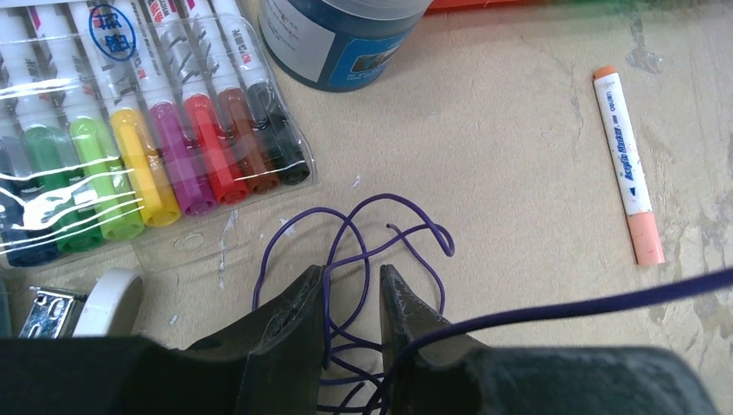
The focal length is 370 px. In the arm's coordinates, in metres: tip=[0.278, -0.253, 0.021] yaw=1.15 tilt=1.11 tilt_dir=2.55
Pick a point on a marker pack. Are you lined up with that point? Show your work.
Marker pack: at (151, 136)
Where the gripper would land if it went straight down: (345, 275)
Gap right in the image ≈ -0.076 m
Gap up in the image ≈ 0.045 m
Image right, in the arm's axes = (cos(yaw), sin(yaw)) = (cos(1.15), sin(1.15)) = (0.408, 0.913)
Image up, in the arm's axes = (-sin(yaw), cos(yaw)) = (-0.913, 0.408)
Move = gap right × image right + gap up × image up = -0.076 × (0.408, 0.913) + 0.045 × (-0.913, 0.408) = (-0.072, -0.051) m
Target = tip + move = (0.278, -0.253) + (-0.072, -0.051) = (0.206, -0.304) m
Length of the move = √((-0.072)² + (-0.051)²) = 0.088 m
Lined up (within 0.02 m)? 0.088 ≥ 0.02, so no
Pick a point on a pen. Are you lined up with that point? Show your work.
Pen: at (117, 215)
Where the gripper would land if it went straight down: (345, 275)
Gap right in the image ≈ -0.083 m
Gap up in the image ≈ 0.016 m
Image right, in the arm's axes = (cos(yaw), sin(yaw)) = (cos(1.15), sin(1.15)) = (0.408, 0.913)
Image up, in the arm's axes = (-sin(yaw), cos(yaw)) = (-0.913, 0.408)
Move = gap right × image right + gap up × image up = -0.083 × (0.408, 0.913) + 0.016 × (-0.913, 0.408) = (-0.048, -0.069) m
Target = tip + move = (0.278, -0.253) + (-0.048, -0.069) = (0.230, -0.322) m
Length of the move = √((-0.048)² + (-0.069)²) = 0.084 m
Lined up (within 0.02 m)? 0.084 ≥ 0.02, so no
